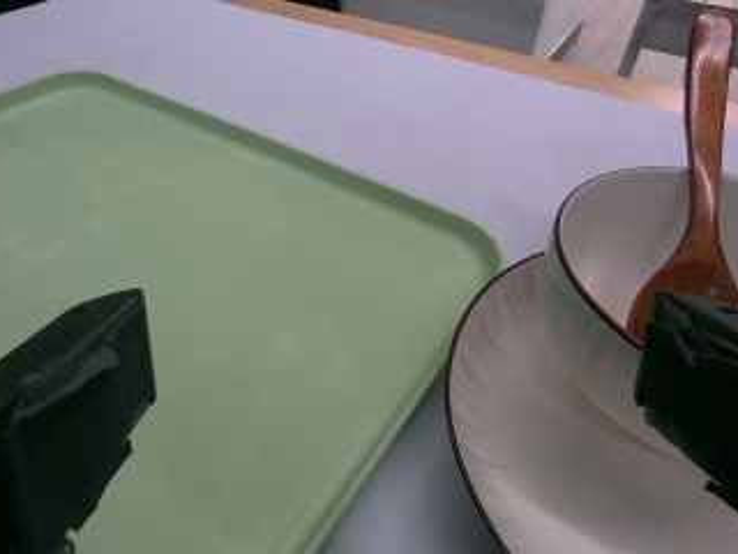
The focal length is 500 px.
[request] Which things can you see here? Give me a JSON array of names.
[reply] ["green tray", "plate", "bowl", "wooden spoon", "table", "black gripper fingers"]
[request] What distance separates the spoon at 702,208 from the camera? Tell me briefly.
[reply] Measured from the camera, the spoon at 702,208 is 19.0cm away.
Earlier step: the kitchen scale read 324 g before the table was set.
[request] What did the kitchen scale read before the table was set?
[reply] 324 g
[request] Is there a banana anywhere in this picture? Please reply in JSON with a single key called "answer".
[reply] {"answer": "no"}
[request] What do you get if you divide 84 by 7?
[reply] Dividing 84 by 7 gives 12.
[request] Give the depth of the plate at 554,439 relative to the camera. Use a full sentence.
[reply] Along the camera's viewing axis, the plate at 554,439 is 18.8cm out.
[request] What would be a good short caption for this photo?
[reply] Tabletop dishes seen between gripper fingers
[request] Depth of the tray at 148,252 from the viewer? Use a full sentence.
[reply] From where the picture was taken, the tray at 148,252 is about 25.7cm away.
